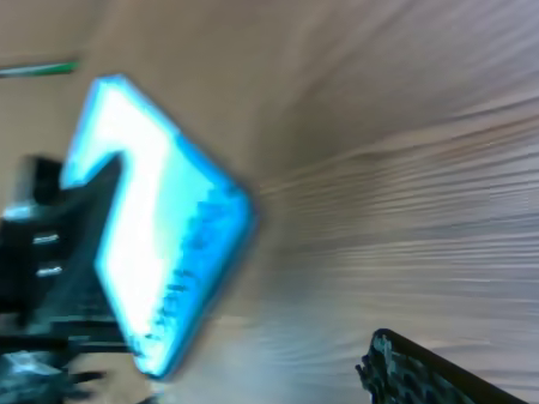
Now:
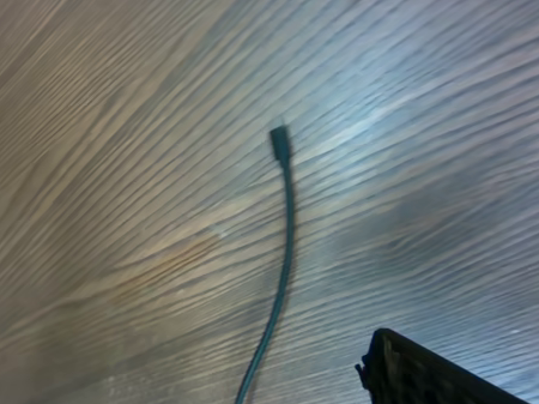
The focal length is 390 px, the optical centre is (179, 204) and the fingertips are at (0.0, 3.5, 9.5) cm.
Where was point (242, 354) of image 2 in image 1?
out of view
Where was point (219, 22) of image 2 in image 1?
out of view
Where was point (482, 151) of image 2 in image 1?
out of view
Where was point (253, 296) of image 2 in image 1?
out of view
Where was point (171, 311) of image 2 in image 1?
[526, 180]
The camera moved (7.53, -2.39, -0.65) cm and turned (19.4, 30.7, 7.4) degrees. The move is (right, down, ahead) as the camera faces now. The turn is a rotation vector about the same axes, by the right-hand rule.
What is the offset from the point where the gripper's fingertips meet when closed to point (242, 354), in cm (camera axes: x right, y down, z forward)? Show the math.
Same point in image 1: out of view, so can't triangulate
Estimated depth ≈ 28.0 cm
Right of the camera = (x - centre x) × depth / focal length = (242 - 179) × 28.0 / 390 = 4.5 cm
Down from the camera = (y - centre y) × depth / focal length = (354 - 204) × 28.0 / 390 = 10.8 cm
From the fingertips = (right, down, depth) - fingertips = (4.5, 10.8, 28.0) - (0.0, 3.5, 9.5) = (4.5, 7.3, 18.5) cm
Between the fingers? no
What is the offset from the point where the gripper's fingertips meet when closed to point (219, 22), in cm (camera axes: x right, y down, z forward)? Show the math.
Same point in image 1: out of view, so can't triangulate
Estimated depth ≈ 26.7 cm
Right of the camera = (x - centre x) × depth / focal length = (219 - 179) × 26.7 / 390 = 2.7 cm
Down from the camera = (y - centre y) × depth / focal length = (22 - 204) × 26.7 / 390 = -12.5 cm
From the fingertips = (right, down, depth) - fingertips = (2.7, -12.5, 26.7) - (0.0, 3.5, 9.5) = (2.7, -16.0, 17.2) cm
Between the fingers? no
